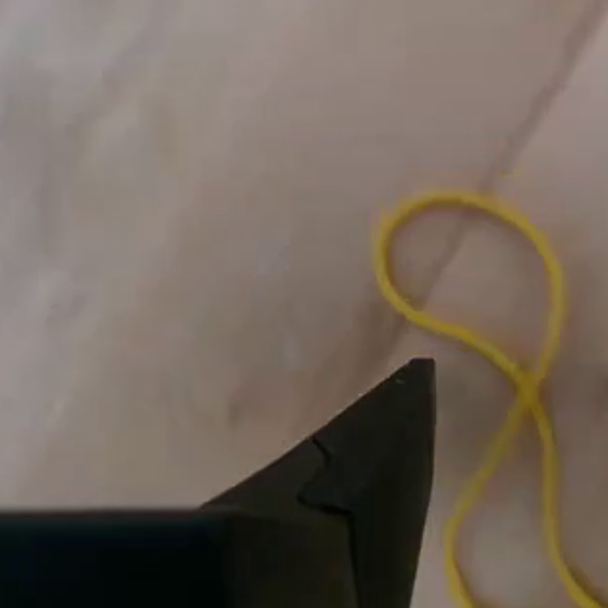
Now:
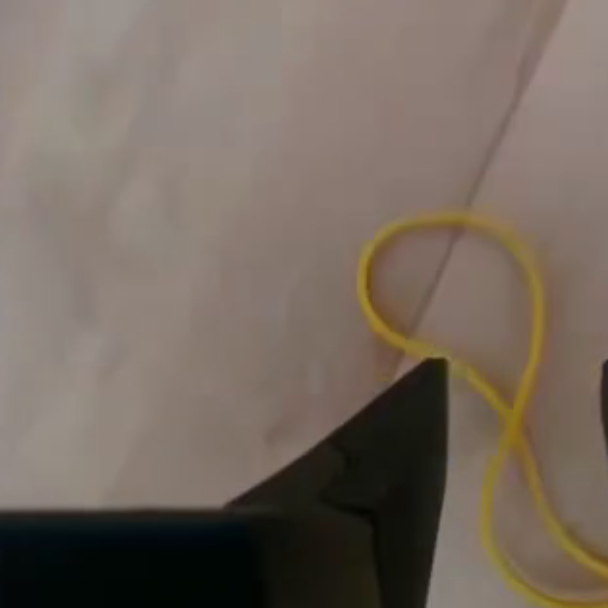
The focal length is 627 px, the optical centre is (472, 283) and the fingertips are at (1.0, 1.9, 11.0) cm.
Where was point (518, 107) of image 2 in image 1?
[561, 86]
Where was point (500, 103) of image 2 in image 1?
[543, 76]
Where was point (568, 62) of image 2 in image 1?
out of view
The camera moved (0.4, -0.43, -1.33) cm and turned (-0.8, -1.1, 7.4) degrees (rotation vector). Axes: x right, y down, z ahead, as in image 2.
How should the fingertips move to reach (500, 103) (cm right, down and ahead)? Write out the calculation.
Same point in image 1: (543, 76)
Lens distortion: small
With the camera's turn undone = (543, 76) rotated by (0.8, 1.1, -7.4) degrees = (528, 58)
Disparity in y = 58 - 103 = -45 px
Pixels from centre = 58 - 283 = -225 px
Depth = (focal length × move down - pixels from centre × move ahead) / disparity = (627 × (-0.43) - (-225) × (-1.33)) / (-45) = (-269.61 - 299.25) / (-45) = -568.86 / (-45) = 12.6 cm
Right of the camera = (x - centre x) × depth / focal length = (500 - 472) × 12.6 / 627 = 0.6 cm
Down from the camera = (y - centre y) × depth / focal length = (103 - 283) × 12.6 / 627 = -3.6 cm
From the fingertips = (right, down, depth) - fingertips = (0.6, -3.6, 12.6) - (1.0, 1.9, 11.0) = (-0.4, -5.5, 1.6) cm
Between the fingers? no
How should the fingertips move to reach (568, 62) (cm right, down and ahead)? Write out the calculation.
Same point in image 1: out of view, so can't triangulate
Depth by eye ≈ 12.1 cm
Right of the camera = (x - centre x) × depth / focal length = (568 - 472) × 12.1 / 627 = 1.9 cm
Down from the camera = (y - centre y) × depth / focal length = (62 - 283) × 12.1 / 627 = -4.3 cm
From the fingertips = (right, down, depth) - fingertips = (1.9, -4.3, 12.1) - (1.0, 1.9, 11.0) = (0.9, -6.2, 1.1) cm
Between the fingers? no
